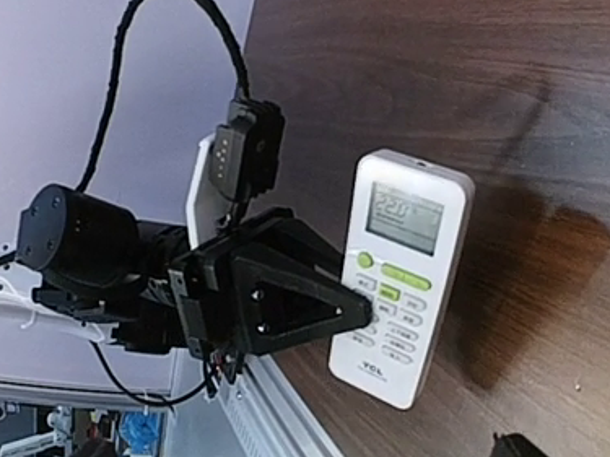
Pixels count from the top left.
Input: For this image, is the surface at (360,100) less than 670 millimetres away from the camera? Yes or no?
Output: yes
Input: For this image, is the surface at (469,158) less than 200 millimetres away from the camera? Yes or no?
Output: no
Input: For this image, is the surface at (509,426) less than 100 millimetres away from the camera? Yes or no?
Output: no
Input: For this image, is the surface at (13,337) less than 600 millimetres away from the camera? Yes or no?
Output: no
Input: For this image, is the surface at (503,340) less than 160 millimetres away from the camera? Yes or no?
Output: no
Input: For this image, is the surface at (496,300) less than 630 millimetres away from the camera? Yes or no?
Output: yes
